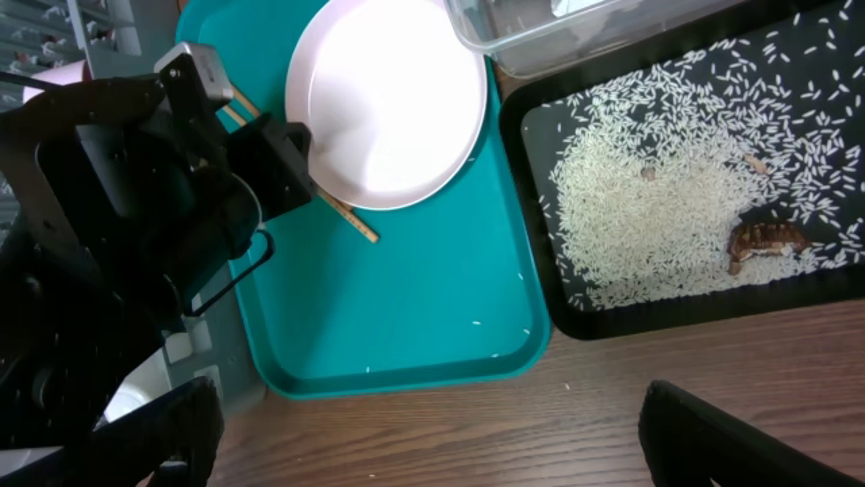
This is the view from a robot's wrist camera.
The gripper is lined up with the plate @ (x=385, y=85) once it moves 3.9 cm to the left and 3.7 cm up.
